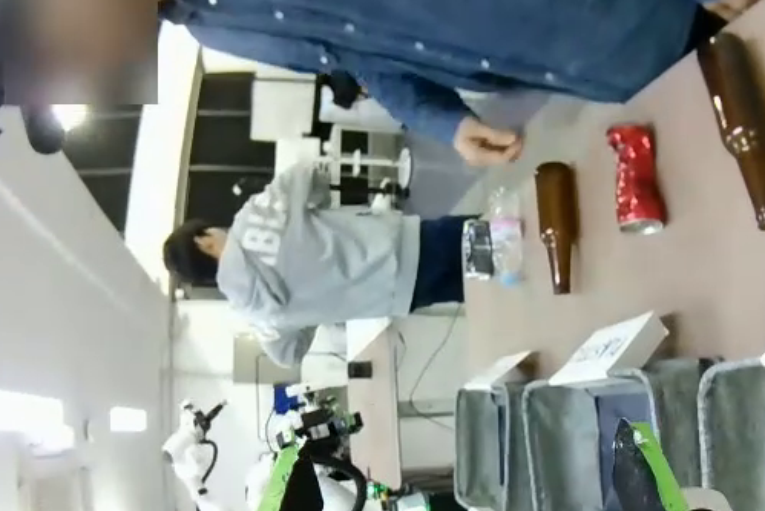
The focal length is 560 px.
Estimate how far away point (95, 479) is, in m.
2.858
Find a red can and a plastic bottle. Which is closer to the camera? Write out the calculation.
Red can: at (641, 207), depth ≈ 55.7 cm
Plastic bottle: at (505, 200), depth ≈ 92.2 cm
Comparison: 55.7 < 92.2
Closer to the camera: red can
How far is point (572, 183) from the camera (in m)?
0.769
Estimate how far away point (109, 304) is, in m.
3.447
